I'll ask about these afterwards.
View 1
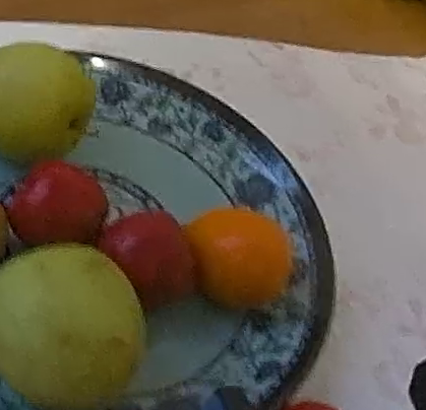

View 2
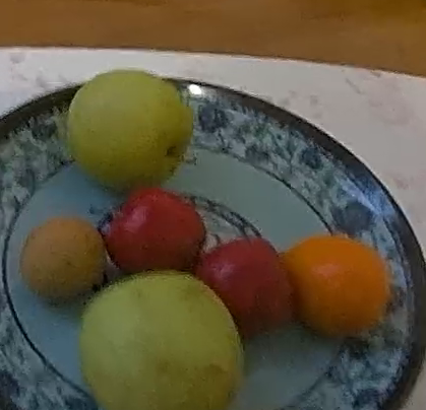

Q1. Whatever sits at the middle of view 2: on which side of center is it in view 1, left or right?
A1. Left

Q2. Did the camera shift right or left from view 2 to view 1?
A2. Right

